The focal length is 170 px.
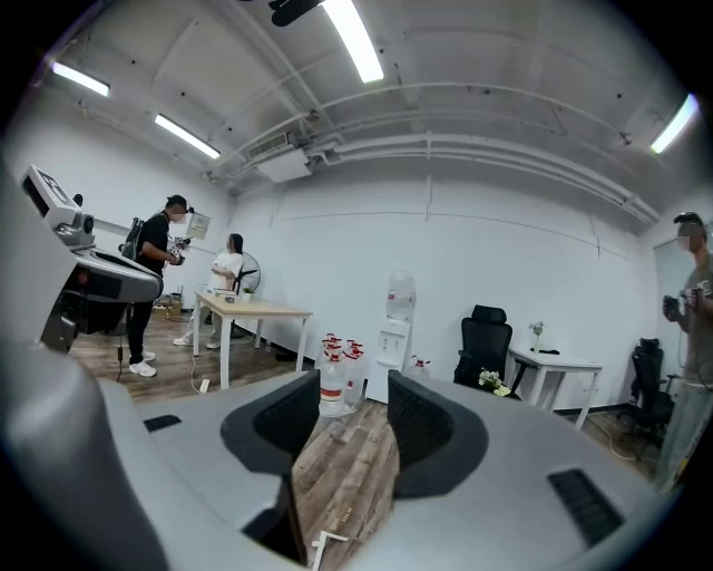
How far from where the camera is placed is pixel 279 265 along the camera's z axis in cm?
246.2

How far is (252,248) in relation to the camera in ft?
9.134

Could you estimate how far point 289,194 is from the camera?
2670 millimetres

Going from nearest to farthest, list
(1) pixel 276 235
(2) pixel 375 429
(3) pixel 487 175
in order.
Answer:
(2) pixel 375 429 → (3) pixel 487 175 → (1) pixel 276 235

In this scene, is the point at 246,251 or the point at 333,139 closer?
the point at 333,139

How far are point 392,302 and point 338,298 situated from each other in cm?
71.9

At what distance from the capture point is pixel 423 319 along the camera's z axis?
1676 millimetres

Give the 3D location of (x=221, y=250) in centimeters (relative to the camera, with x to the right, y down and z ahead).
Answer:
(-314.6, -88.5, 321.0)

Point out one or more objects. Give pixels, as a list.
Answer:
- water dispenser (398, 325)

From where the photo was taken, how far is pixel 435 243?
1.733m

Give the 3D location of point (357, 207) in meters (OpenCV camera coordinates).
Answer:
(-0.010, -1.087, 2.139)

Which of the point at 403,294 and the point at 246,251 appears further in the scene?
the point at 246,251

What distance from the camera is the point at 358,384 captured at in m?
1.447

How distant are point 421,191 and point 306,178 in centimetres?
196.9

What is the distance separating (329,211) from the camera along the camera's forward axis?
228.7 centimetres

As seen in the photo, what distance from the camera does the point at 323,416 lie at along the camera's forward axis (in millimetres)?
1145

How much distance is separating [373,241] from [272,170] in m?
2.072

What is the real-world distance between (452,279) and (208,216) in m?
4.662
